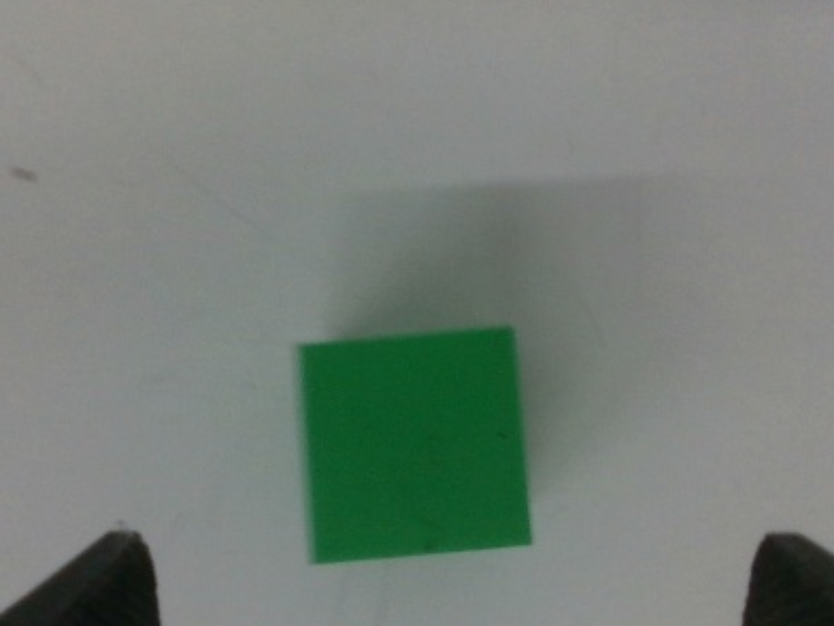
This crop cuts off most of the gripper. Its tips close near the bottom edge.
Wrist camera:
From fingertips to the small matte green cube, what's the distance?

10.4 centimeters

